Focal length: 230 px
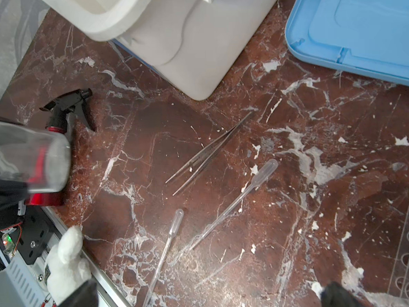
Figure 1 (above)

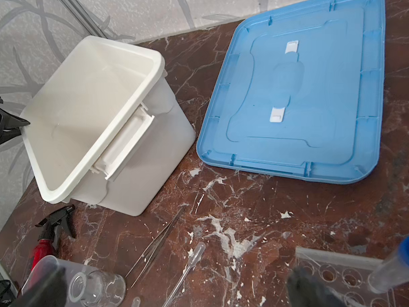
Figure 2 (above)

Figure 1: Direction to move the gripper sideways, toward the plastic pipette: right.
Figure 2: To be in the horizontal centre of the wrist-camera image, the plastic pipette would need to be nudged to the right.
